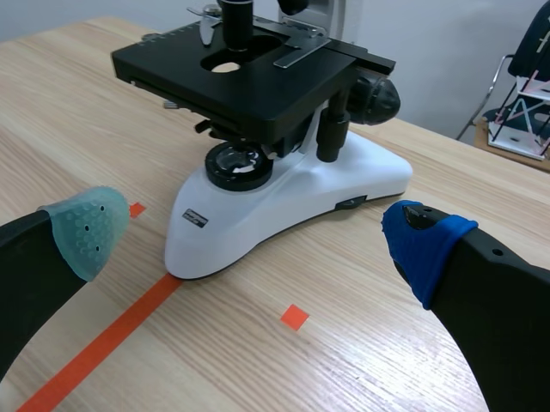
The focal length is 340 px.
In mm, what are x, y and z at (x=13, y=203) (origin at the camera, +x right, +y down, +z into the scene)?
(-301, 0, 374)

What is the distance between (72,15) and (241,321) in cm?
161.4

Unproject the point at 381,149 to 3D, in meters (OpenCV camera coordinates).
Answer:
(0.122, -0.066, 0.408)

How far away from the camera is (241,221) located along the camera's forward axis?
0.301m

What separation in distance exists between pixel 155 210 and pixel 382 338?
0.894 feet

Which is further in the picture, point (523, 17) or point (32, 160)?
point (523, 17)

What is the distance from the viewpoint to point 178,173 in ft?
1.404

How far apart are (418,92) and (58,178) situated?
1313 millimetres

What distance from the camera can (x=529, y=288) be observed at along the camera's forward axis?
2.57 inches

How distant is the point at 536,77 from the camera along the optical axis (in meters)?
0.937

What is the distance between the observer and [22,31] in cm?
143.9

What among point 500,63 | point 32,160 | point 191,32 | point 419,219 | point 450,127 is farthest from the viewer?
point 450,127

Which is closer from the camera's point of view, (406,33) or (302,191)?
(302,191)

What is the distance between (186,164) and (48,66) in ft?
1.287

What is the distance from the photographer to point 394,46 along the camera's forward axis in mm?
1270

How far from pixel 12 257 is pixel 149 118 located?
18.80 inches

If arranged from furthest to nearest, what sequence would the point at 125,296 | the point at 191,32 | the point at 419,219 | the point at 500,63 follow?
the point at 500,63 → the point at 125,296 → the point at 191,32 → the point at 419,219

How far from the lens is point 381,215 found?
15.84 inches

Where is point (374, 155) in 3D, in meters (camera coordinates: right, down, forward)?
(0.110, -0.057, 0.395)

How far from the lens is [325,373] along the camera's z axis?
27.3 cm

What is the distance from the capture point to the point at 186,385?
0.259m

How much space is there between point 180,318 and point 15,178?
286mm

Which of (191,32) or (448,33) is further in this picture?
(448,33)
